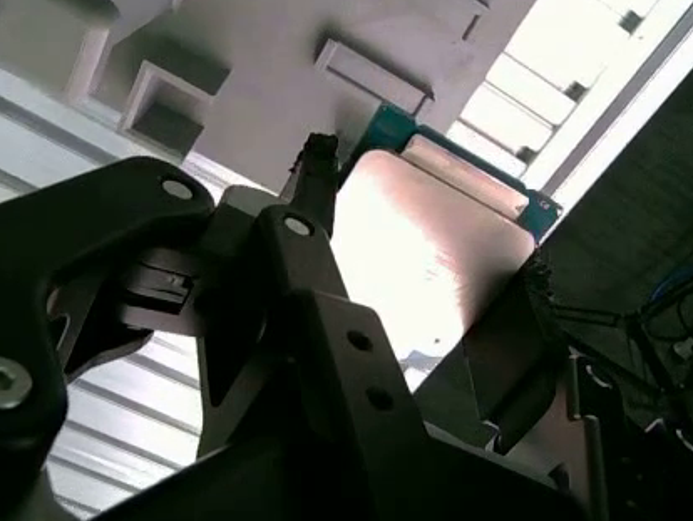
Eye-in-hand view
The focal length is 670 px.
The camera sees the cpu @ <427, 242> at a depth of 13.9 cm.
Point <603, 386> appears at a camera distance of 11.3 cm.
distance from the cpu @ <427, 242> to point <513, 433> is roughly 4.2 cm
The depth of point <513, 433> is 12.4 cm.
Of point <409, 24> and point <273, 441>, the one farther from the camera is point <409, 24>.
As the crow flies, point <104, 483> to point <245, 520> is 47.6 cm.
